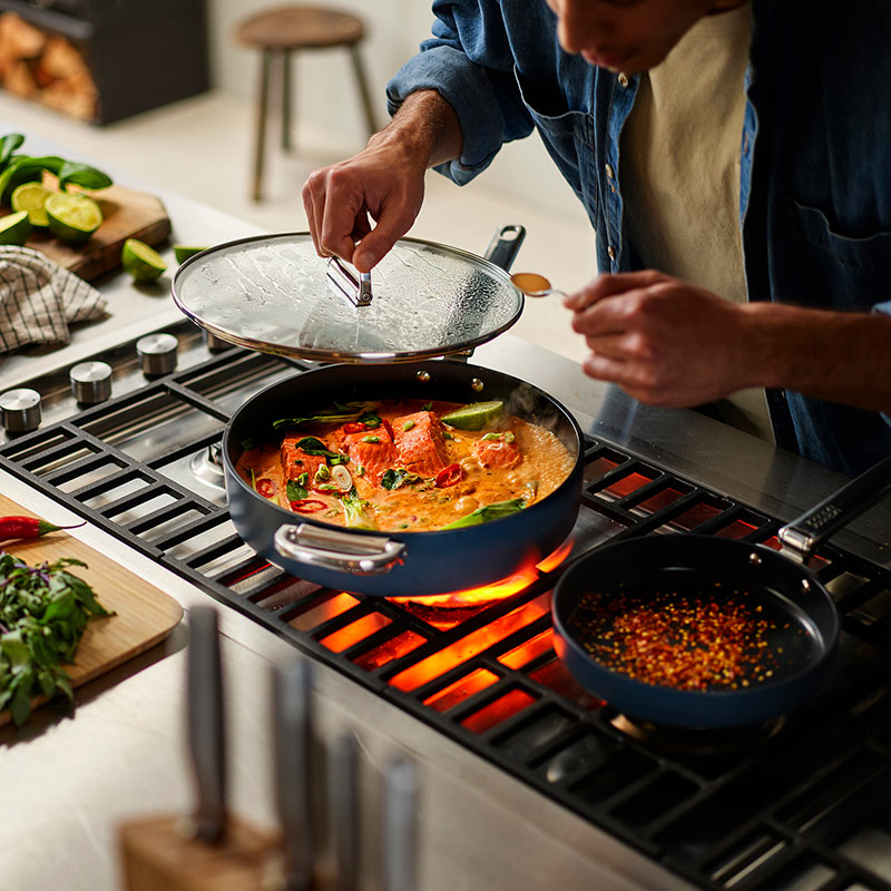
- Give me the depth of the glass lid. Measure in m. Round it.
- roughly 1.7 m
- the lime wedge located at [473, 415] vs the glass lid, which is bigger irl
- the glass lid
- Give me the depth of the blue saute pan located at [403, 547]. Measure in m. Round it.
- roughly 1.5 m
